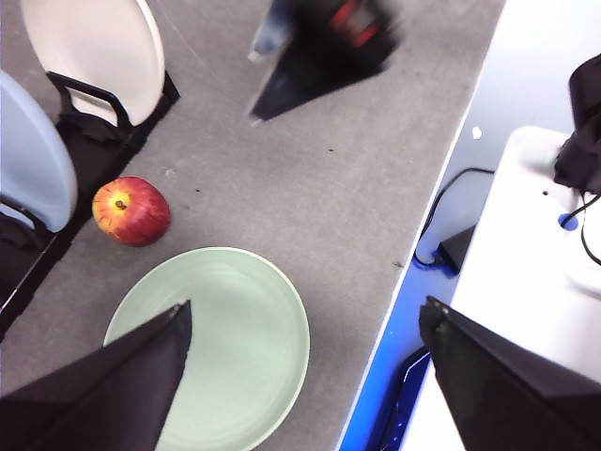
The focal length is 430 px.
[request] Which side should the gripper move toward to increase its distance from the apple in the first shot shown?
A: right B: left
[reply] A
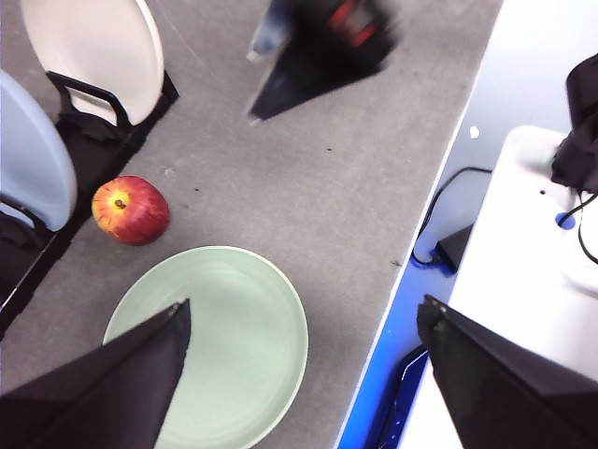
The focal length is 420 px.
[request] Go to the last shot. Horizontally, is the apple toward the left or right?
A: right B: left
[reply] B
